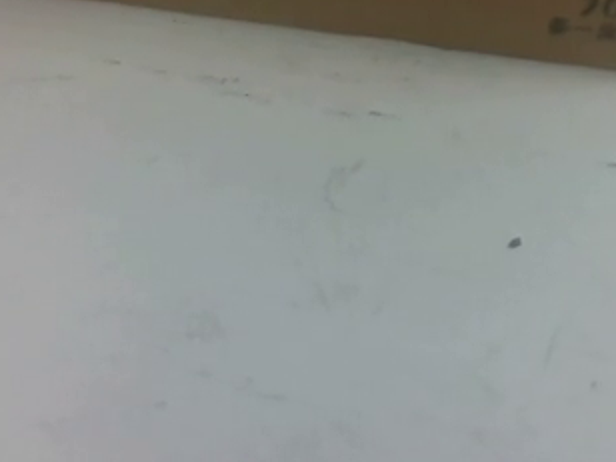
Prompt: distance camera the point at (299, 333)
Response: 336mm

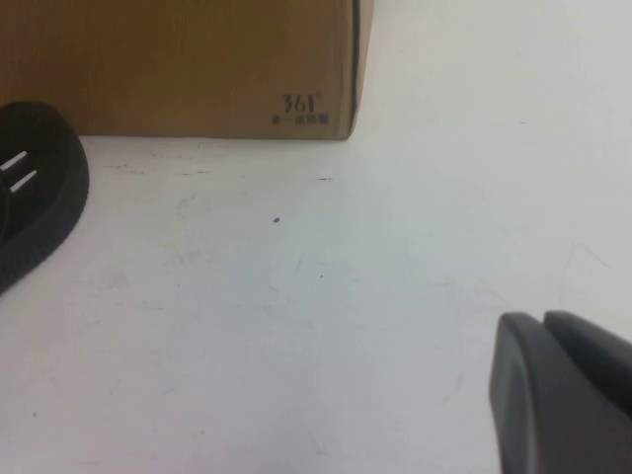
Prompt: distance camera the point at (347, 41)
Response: 356mm

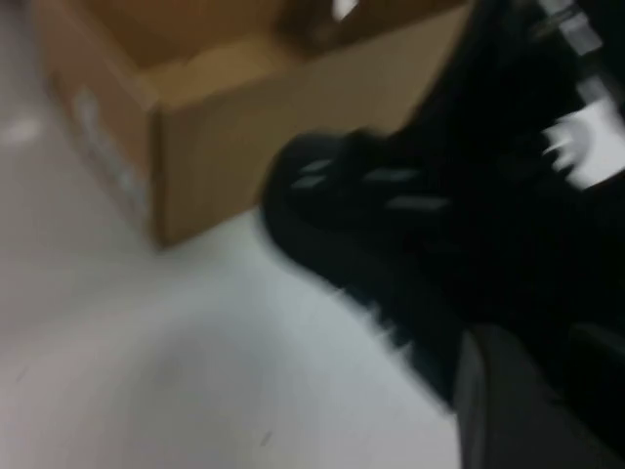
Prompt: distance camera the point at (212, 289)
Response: 430mm

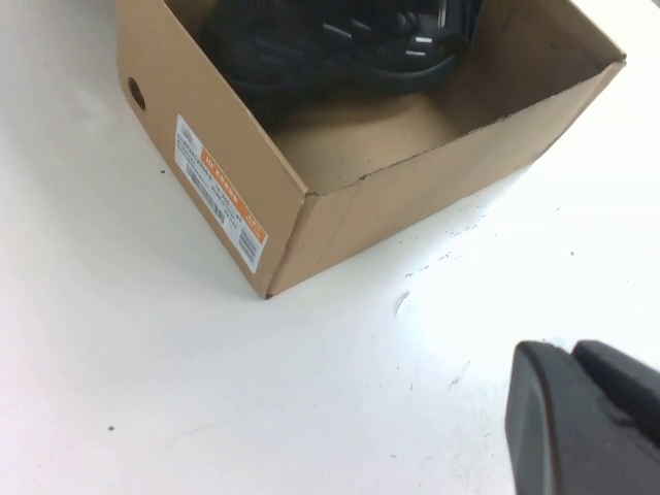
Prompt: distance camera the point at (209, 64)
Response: 361mm

